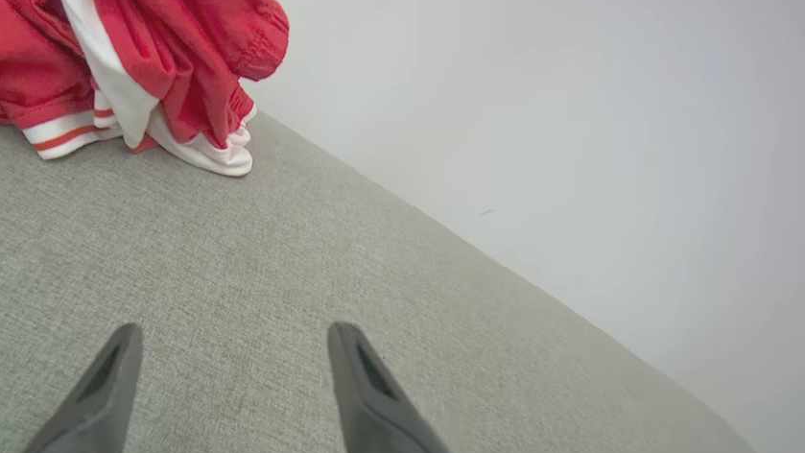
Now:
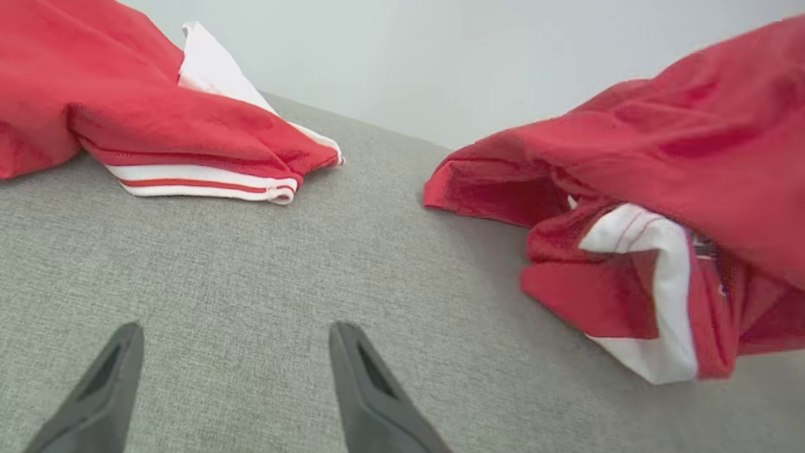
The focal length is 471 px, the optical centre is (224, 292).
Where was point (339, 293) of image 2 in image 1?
[281, 350]
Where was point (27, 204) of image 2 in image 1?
out of view
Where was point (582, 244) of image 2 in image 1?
moved
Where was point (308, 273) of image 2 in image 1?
[254, 321]
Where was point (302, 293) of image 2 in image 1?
[244, 344]
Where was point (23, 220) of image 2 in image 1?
out of view
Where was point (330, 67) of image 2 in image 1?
[317, 94]
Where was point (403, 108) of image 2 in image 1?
[376, 154]
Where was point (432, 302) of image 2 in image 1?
hidden
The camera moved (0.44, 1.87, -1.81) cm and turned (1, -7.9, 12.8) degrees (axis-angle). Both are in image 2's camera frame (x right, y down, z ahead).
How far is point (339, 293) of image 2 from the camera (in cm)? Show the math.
In image 1: (281, 350)
Lens distortion: small
With the camera's turn undone = (281, 350) rotated by (-1, 7.9, -12.8) degrees = (361, 338)
Disparity in y = 338 - 293 = 45 px
Pixels from centre = 338 - 292 = 46 px
Depth = (focal length * move down - pixels from centre * move ahead) / disparity = (471 * 1.87 - 46 * (-1.81)) / 45 = (880.77 - (-83.26)) / 45 = 964.03 / 45 = 21.4 cm
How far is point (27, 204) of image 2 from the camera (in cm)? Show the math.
In image 1: out of view, so can't triangulate
Depth by eye: about 20.8 cm
